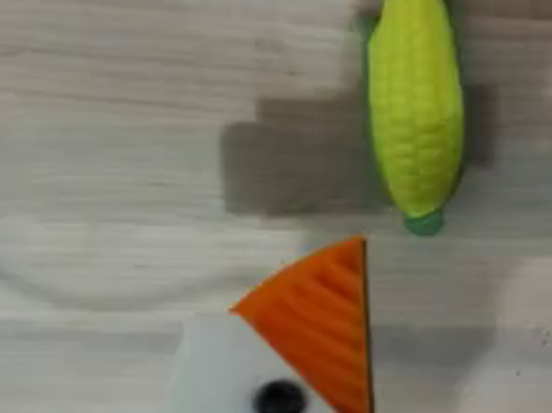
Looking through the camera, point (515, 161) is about 0.27 m away.
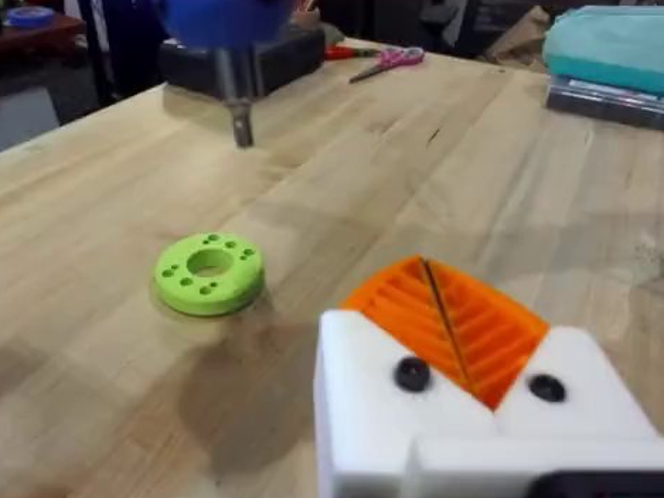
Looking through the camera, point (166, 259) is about 0.42 m away.
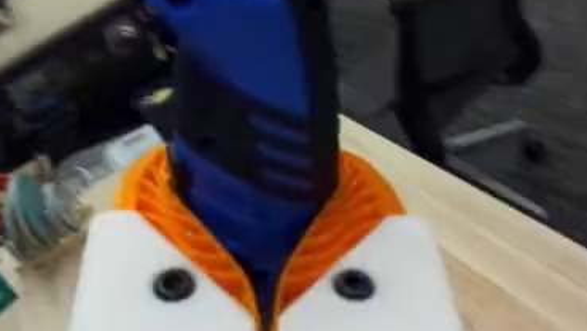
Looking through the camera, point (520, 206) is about 1.86 m away.
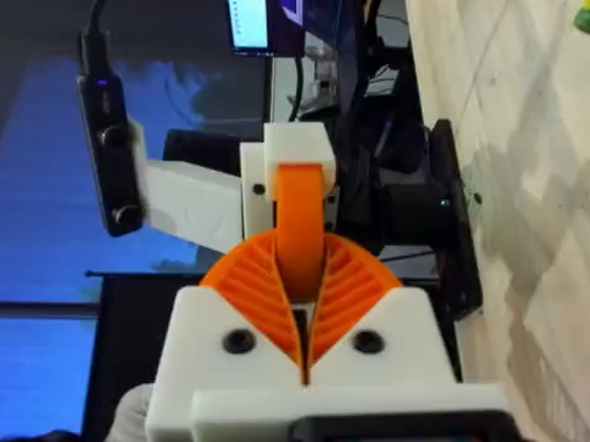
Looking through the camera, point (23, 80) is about 2.73 m away.
